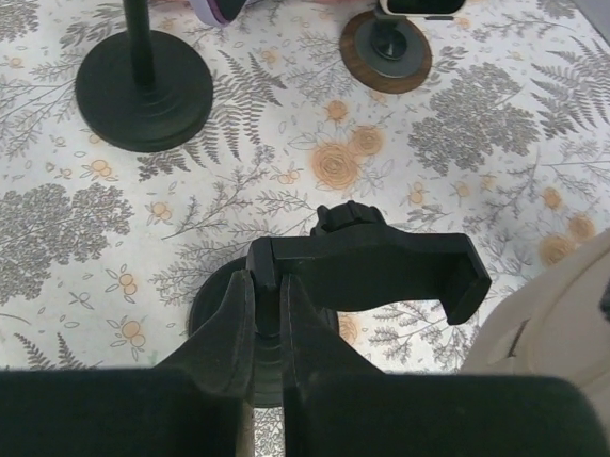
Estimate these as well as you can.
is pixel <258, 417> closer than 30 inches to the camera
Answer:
Yes
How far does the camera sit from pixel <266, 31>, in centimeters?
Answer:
The camera is 43.0 centimeters from pixel <266, 31>.
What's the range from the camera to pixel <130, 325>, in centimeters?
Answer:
About 32.6 centimeters.
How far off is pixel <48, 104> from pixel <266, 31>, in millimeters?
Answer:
205 millimeters
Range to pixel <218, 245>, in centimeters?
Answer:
The camera is 35.9 centimeters from pixel <218, 245>.
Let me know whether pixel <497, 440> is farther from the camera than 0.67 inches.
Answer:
Yes
